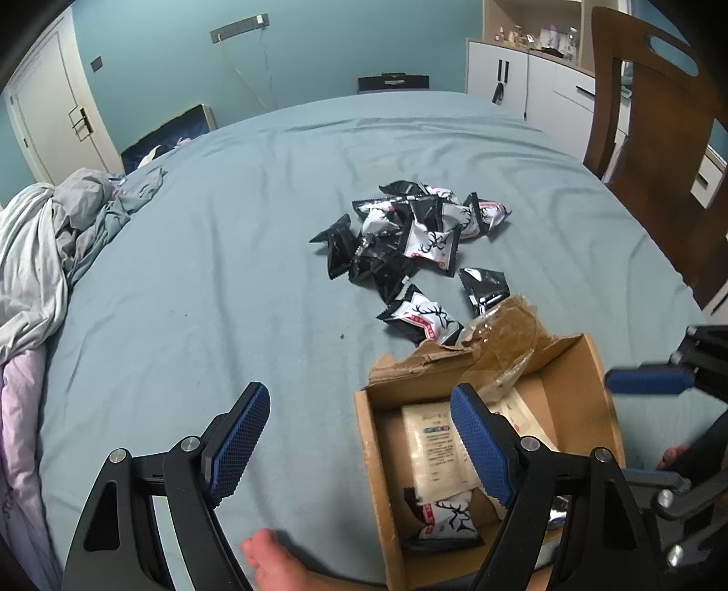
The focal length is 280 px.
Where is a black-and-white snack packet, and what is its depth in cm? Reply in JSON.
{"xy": [421, 318], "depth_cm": 23.2}
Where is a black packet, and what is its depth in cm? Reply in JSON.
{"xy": [342, 242], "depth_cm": 29.2}
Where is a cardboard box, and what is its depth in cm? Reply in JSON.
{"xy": [562, 382], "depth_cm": 18.8}
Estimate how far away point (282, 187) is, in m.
0.411
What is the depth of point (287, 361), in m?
0.250
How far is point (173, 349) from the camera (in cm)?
26.3
